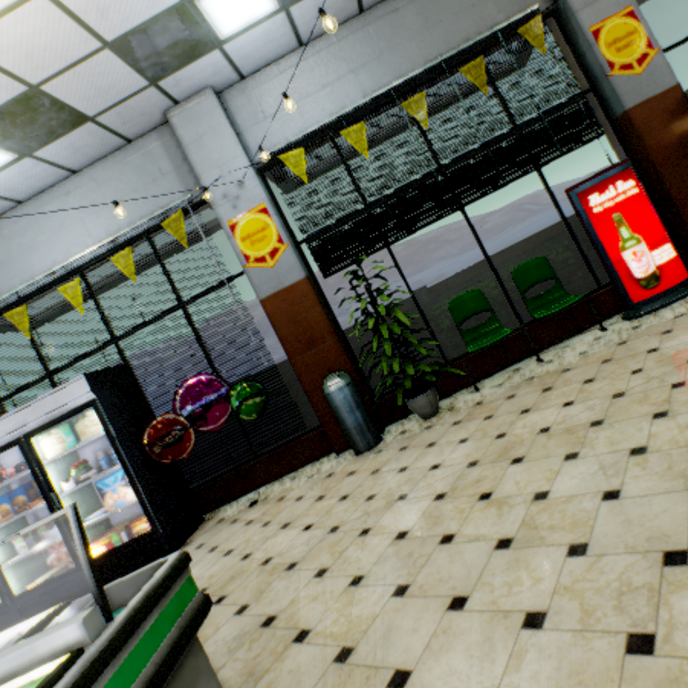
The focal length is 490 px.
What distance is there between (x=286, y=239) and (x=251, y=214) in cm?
56

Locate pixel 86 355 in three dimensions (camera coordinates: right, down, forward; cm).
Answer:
(-349, 12, 688)

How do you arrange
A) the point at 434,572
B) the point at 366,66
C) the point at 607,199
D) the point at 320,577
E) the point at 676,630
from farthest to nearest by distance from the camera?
the point at 366,66
the point at 607,199
the point at 320,577
the point at 434,572
the point at 676,630

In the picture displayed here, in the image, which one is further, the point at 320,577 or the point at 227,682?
the point at 320,577

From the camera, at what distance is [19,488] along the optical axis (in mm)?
6459

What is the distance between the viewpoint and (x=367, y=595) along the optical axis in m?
2.97

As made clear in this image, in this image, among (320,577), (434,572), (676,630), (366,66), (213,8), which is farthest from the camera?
(366,66)

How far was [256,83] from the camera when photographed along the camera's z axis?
6316mm

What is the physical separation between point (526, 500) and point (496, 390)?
105 inches

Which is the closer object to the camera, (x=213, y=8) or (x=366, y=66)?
(x=213, y=8)

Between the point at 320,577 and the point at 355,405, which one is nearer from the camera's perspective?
the point at 320,577

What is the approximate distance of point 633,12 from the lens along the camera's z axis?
5.40 meters

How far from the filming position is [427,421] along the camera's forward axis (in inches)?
230

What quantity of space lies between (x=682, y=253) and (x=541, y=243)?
27.9 feet

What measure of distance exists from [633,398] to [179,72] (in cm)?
583

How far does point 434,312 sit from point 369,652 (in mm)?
4614

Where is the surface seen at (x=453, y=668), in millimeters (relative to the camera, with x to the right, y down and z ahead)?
(453, 1309, 2114)

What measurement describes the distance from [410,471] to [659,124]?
506 centimetres

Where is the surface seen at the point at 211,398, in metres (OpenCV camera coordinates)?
(-1.59, 0.62, 6.12)

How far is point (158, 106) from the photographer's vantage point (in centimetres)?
608

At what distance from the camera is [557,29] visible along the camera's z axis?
19.7ft

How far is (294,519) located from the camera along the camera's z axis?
4935 mm

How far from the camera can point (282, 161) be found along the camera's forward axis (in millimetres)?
6277
